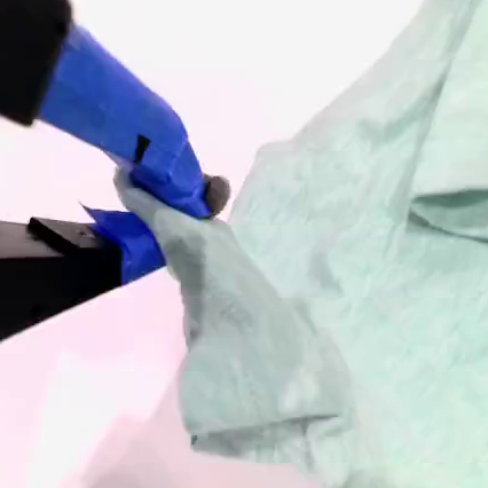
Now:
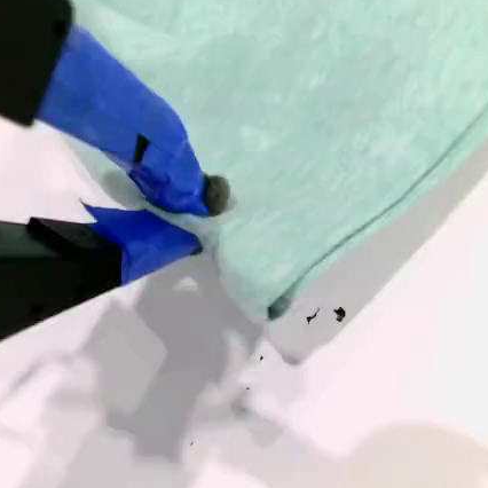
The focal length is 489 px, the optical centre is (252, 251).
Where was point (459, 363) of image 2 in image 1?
out of view
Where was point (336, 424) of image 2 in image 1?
out of view
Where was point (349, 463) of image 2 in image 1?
out of view
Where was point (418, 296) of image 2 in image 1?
out of view
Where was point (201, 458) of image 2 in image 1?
out of view
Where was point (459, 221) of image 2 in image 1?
out of view
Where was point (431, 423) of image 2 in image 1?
out of view
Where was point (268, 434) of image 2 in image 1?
out of view
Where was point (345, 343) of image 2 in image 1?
out of view
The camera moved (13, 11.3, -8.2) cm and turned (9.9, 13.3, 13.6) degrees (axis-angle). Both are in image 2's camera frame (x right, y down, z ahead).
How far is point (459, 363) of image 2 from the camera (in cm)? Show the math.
Match in image 1: out of view, so can't triangulate
Depth ≈ 11.2 cm
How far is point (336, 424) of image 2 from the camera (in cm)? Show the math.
Match in image 1: out of view, so can't triangulate
Depth ≈ 12.1 cm
